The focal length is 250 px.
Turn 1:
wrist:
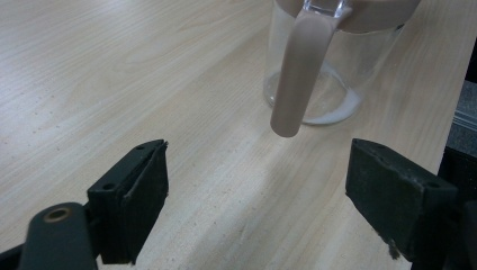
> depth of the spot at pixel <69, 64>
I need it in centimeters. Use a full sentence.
The range from the camera to the spot at pixel <69, 64> is 22.8 cm.
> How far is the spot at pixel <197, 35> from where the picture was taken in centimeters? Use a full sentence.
The picture puts the spot at pixel <197, 35> at a depth of 26.1 cm.
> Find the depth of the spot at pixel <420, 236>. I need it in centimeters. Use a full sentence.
The distance between the lens and the spot at pixel <420, 236> is 6.6 cm.
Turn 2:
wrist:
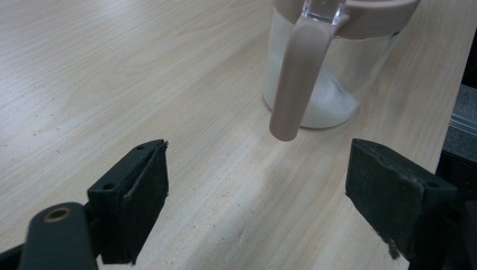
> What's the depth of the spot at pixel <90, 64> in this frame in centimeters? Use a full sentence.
The distance from the camera to the spot at pixel <90, 64> is 23.2 cm.
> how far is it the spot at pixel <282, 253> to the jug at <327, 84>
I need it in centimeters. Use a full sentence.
The 3D distance between the spot at pixel <282, 253> and the jug at <327, 84> comes to 10.5 cm.
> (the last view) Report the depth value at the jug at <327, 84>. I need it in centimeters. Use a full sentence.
Measured from the camera, the jug at <327, 84> is 15.5 cm away.
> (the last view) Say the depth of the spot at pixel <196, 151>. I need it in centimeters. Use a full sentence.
The spot at pixel <196, 151> has a depth from the camera of 17.5 cm.
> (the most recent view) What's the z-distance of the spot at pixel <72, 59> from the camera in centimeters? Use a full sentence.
The range from the camera to the spot at pixel <72, 59> is 23.7 cm.
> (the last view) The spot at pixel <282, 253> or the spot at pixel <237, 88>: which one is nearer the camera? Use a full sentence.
Between the spot at pixel <282, 253> and the spot at pixel <237, 88>, the one that comes first in depth is the spot at pixel <282, 253>.
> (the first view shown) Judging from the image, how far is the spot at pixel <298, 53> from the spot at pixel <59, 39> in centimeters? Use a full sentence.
As the crow flies, the spot at pixel <298, 53> to the spot at pixel <59, 39> is 26.4 cm.
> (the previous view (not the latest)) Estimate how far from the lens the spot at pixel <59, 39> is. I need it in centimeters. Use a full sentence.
Relative to the camera, the spot at pixel <59, 39> sits at a depth of 25.2 cm.
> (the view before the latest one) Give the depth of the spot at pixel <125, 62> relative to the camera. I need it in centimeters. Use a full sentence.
The range from the camera to the spot at pixel <125, 62> is 23.1 cm.
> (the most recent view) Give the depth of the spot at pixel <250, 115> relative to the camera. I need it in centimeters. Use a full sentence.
Relative to the camera, the spot at pixel <250, 115> sits at a depth of 19.8 cm.
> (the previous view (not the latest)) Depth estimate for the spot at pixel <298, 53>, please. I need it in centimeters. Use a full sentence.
The spot at pixel <298, 53> is at a depth of 11.1 cm.
